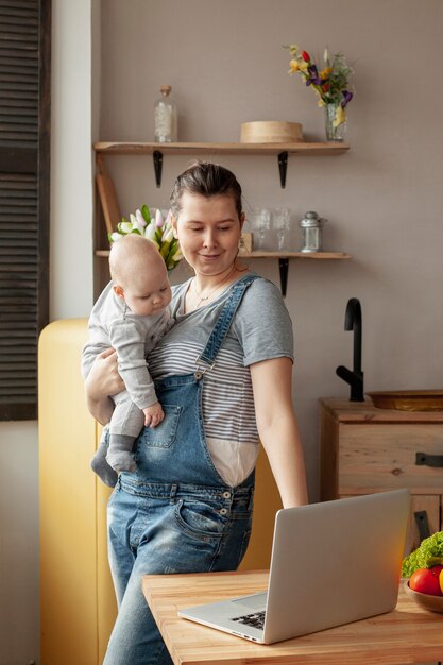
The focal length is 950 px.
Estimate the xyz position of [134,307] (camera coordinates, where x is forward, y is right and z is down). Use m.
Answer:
(1.96, -0.18, -0.05)

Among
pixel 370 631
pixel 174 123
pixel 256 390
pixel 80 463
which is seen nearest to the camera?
pixel 370 631

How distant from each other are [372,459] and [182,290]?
1.58 meters

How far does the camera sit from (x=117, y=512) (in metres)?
1.90

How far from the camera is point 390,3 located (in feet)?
12.8

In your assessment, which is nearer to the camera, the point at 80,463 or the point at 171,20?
the point at 80,463

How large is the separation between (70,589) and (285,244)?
5.20 feet

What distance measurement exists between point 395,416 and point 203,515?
1749 millimetres

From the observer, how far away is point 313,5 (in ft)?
12.7

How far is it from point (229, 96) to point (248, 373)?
2287 mm

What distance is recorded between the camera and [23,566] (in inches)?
145

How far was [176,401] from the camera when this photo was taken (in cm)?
184

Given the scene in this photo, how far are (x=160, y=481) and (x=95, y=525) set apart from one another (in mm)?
1198

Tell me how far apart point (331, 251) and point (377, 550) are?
2.49 metres

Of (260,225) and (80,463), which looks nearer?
(80,463)

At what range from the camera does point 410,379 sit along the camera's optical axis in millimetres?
3986

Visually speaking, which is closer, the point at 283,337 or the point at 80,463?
the point at 283,337

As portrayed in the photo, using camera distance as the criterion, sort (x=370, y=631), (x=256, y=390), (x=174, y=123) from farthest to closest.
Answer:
(x=174, y=123), (x=256, y=390), (x=370, y=631)

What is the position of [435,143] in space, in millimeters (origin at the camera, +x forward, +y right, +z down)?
(3955, 886, -782)

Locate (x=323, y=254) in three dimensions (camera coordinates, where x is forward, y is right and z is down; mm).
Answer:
(3723, 398, -305)

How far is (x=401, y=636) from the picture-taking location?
4.73 ft

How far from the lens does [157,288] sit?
1.95m

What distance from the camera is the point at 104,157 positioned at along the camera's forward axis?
3811 mm
